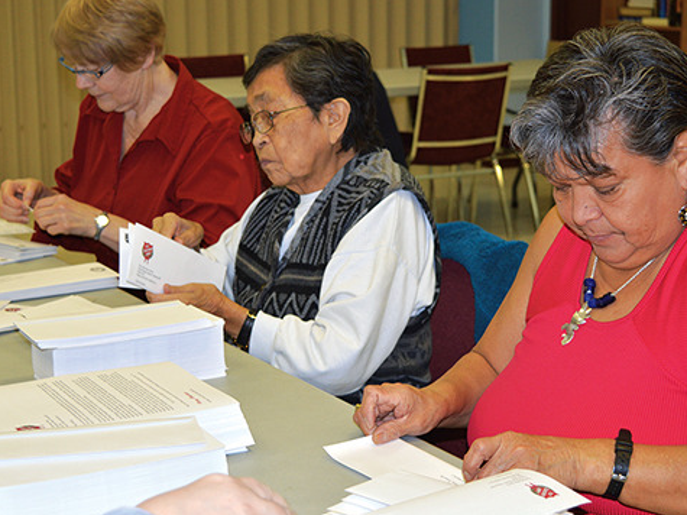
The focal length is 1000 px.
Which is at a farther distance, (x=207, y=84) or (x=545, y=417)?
(x=207, y=84)

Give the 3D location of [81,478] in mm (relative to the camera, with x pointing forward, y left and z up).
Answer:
(1084, 282, -238)

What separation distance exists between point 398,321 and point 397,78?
427cm

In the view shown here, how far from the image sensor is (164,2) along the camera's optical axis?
24.2 feet

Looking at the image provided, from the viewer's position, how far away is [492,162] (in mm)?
6228

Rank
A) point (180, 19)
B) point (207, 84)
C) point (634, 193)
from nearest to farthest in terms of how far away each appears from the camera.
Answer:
1. point (634, 193)
2. point (207, 84)
3. point (180, 19)

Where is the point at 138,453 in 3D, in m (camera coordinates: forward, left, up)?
(1.15, 0.23, -0.22)

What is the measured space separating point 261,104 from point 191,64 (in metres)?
3.91

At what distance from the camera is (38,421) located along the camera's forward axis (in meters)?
1.33

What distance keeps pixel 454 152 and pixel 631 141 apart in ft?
14.7

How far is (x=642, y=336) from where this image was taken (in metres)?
1.44

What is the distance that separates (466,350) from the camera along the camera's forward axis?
7.38ft

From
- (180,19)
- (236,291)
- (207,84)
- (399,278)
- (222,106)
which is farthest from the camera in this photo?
(180,19)

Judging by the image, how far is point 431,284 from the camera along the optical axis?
208 centimetres

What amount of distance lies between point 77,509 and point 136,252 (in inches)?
38.6

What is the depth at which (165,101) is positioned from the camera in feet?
9.83

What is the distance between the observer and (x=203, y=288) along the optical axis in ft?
6.88

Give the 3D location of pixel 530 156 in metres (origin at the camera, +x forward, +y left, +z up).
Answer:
(1.50, -0.28, 0.15)

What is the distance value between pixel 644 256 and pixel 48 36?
6292 millimetres

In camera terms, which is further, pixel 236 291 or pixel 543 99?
pixel 236 291

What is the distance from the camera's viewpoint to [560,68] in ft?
4.80

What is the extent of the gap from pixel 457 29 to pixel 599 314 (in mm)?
7127

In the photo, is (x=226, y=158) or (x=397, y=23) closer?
(x=226, y=158)
